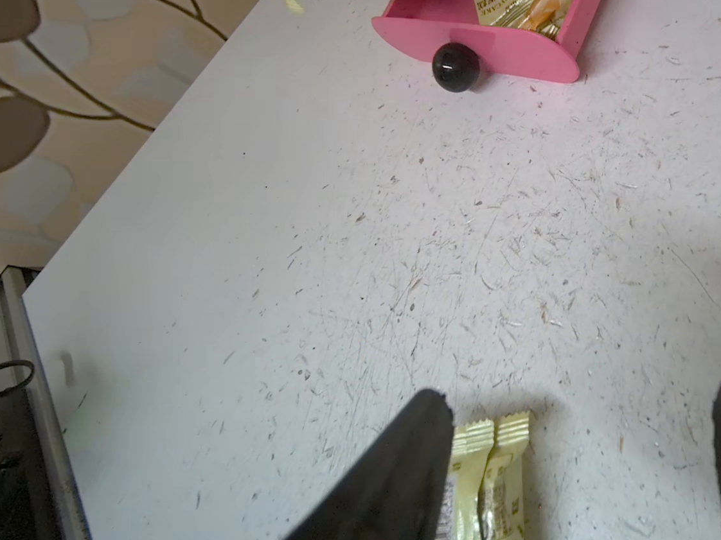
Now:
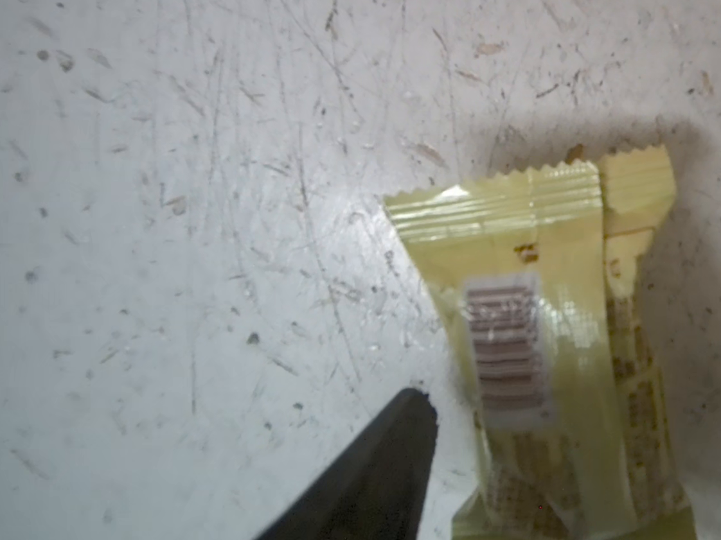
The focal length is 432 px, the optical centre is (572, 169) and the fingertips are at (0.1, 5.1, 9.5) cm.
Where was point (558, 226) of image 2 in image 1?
[474, 453]
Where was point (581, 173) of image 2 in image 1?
[487, 426]
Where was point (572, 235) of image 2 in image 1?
[476, 458]
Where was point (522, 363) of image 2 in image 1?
[444, 526]
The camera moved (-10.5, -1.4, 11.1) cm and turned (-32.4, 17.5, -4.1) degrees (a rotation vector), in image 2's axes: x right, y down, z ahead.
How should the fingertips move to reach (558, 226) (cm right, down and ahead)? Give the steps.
Same point in image 1: (474, 453)
Lens distortion: small
Without the rotation = (474, 453) rotated by (32.4, -17.5, 4.1) degrees = (338, 177)
Shift in x = 338 - 558 = -220 px
Pixels from centre = 338 - 572 = -234 px
Depth = (focal length * move right - pixels from centre * move ahead) / shift = (432 * (-10.5) - (-234) * 11.1) / (-220) = (-4536 - (-2597.4)) / (-220) = -1938.6 / (-220) = 8.8 cm
Right of the camera = (x - centre x) * depth / focal length = (558 - 572) * 8.8 / 432 = -0.3 cm
Down from the camera = (y - centre y) * depth / focal length = (226 - 169) * 8.8 / 432 = 1.2 cm
Offset = (right, down, depth) - fingertips = (-0.3, 1.2, 8.8) - (0.1, 5.1, 9.5) = (-0.4, -3.9, -0.7) cm
If I closed now, would that point be between the fingertips? no
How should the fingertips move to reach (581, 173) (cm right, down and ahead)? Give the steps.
Same point in image 1: (487, 426)
Lens distortion: small
Without the rotation = (487, 426) rotated by (32.4, -17.5, 4.1) degrees = (349, 156)
Shift in x = 349 - 581 = -232 px
Pixels from centre = 349 - 572 = -223 px
Depth = (focal length * move right - pixels from centre * move ahead) / shift = (432 * (-10.5) - (-223) * 11.1) / (-232) = (-4536 - (-2475.3)) / (-232) = -2060.7 / (-232) = 8.9 cm
Right of the camera = (x - centre x) * depth / focal length = (581 - 572) * 8.9 / 432 = 0.2 cm
Down from the camera = (y - centre y) * depth / focal length = (173 - 169) * 8.9 / 432 = 0.1 cm
Offset = (right, down, depth) - fingertips = (0.2, 0.1, 8.9) - (0.1, 5.1, 9.5) = (0.1, -5.0, -0.6) cm
If I closed now, would that point be between the fingertips? no
